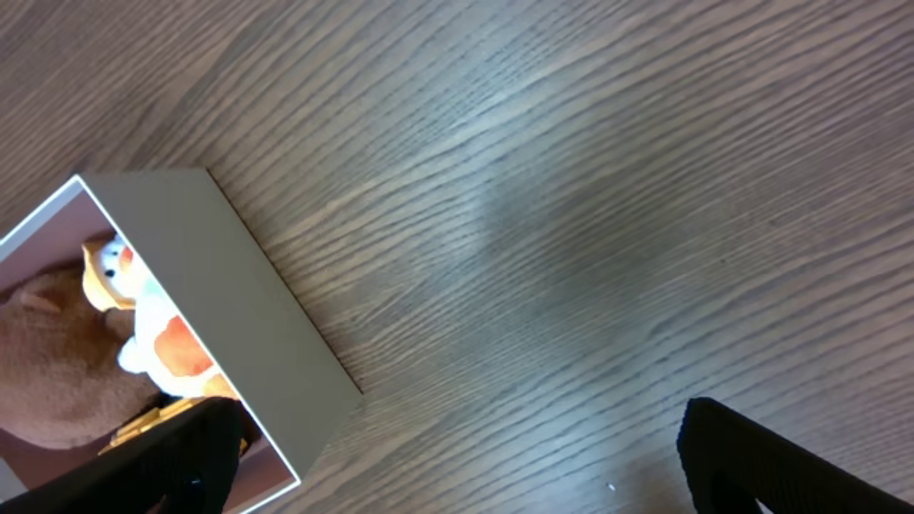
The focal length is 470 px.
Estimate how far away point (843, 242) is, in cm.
25.5
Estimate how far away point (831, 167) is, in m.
0.248
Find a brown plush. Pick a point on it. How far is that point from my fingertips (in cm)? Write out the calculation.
Where the fingertips would meet: pixel (451, 425), depth ~ 9.5 cm
Brown plush: pixel (72, 397), depth ~ 28.4 cm
Ahead = object depth - fingertip depth = 28.4 - 9.5 = 18.9 cm
Right of the fingertips ~ -23.5 cm
Down from the fingertips ~ 5.3 cm
Distance = sqrt(ahead**2 + right**2 + down**2) = sqrt(18.9**2 + (-23.5)**2 + 5.3**2) = 30.6 cm
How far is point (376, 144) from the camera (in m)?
0.290
